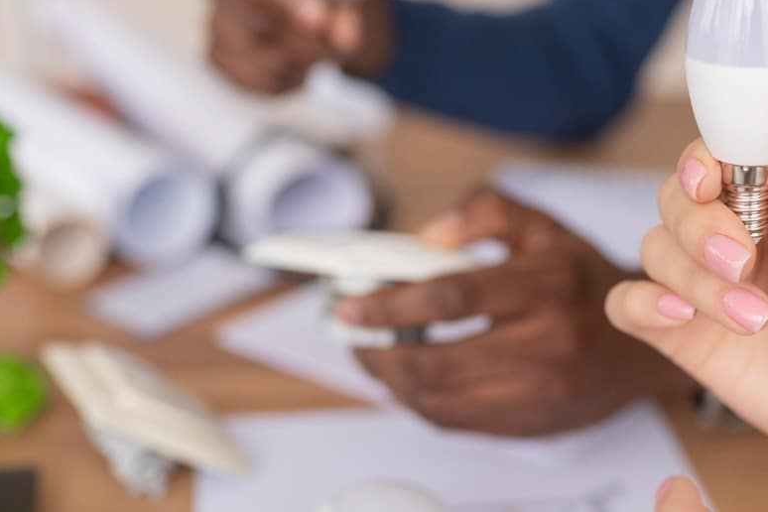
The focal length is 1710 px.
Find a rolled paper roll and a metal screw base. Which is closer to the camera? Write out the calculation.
Rolled paper roll: pixel (212, 128), depth: about 91.6 cm
Metal screw base: pixel (750, 195), depth: about 49.1 cm
Comparison: 49.1 < 91.6
Closer: metal screw base
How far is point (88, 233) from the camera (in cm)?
84.4
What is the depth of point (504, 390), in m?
0.650
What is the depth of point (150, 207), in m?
0.887
